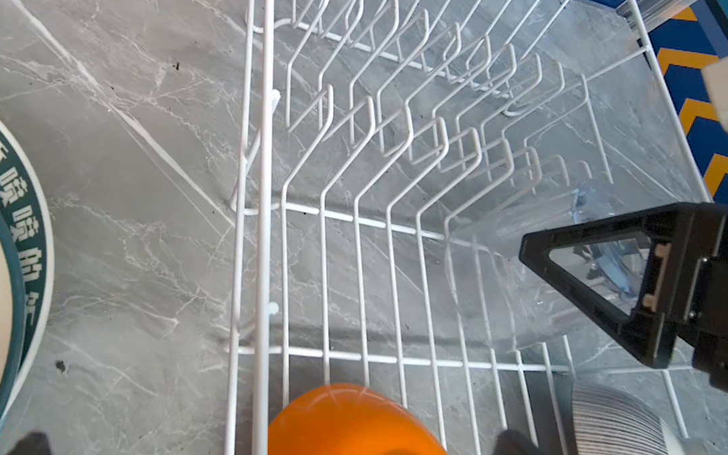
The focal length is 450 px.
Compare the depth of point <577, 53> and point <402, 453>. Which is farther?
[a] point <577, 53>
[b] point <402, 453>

[a]

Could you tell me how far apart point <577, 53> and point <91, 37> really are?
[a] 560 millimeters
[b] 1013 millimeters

[a]

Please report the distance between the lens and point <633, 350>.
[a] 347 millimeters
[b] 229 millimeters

[b]

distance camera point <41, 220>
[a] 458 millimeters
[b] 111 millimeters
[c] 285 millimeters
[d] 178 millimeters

[d]

